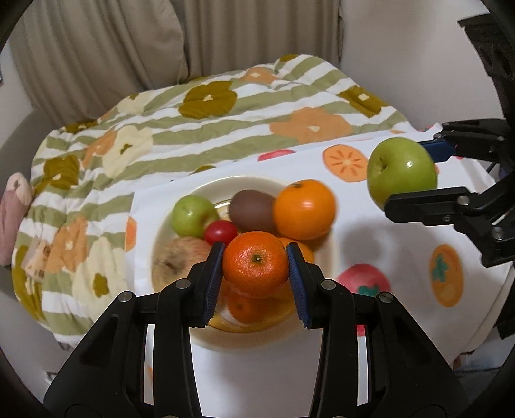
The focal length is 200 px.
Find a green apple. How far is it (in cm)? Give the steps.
Pixel: (193, 212)
Opposite edges: (177, 234), (207, 199)
Size in pixels = √((207 − 177)² + (234 − 199)²) = 46 px
True size ≈ 4.8 cm
Depth = focal length × true size ÷ size in pixels = 200 × 4.8 ÷ 46 = 20.9 cm
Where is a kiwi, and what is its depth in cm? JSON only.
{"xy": [251, 208], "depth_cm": 20.3}
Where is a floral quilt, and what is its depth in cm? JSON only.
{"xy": [158, 137], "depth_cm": 62.1}
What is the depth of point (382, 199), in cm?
10.7
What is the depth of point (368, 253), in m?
0.20
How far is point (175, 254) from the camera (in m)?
0.15
